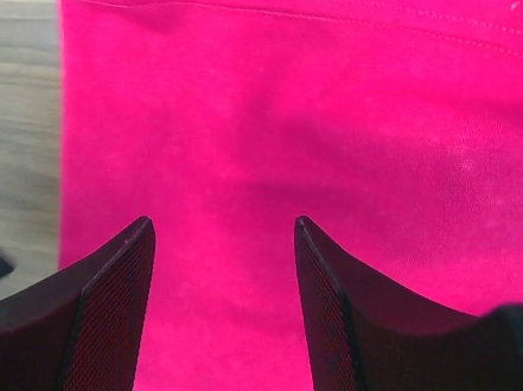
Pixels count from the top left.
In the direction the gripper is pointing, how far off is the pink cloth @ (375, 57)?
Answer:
5.7 cm
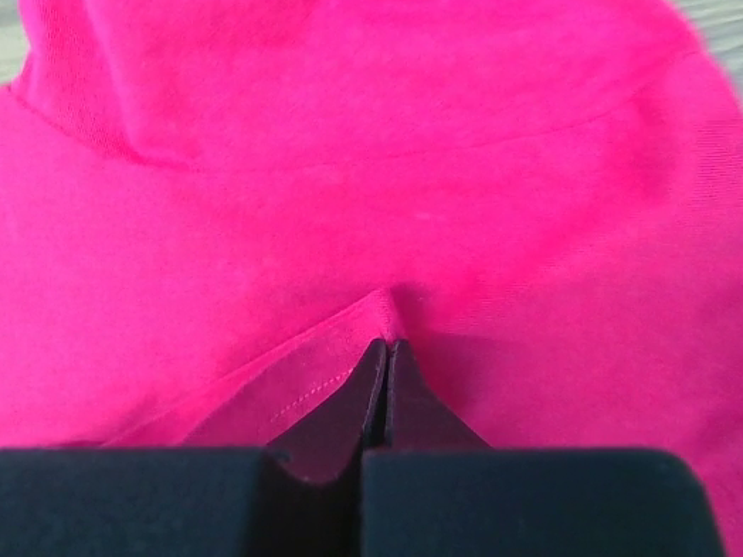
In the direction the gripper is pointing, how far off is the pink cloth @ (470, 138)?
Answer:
5.1 cm
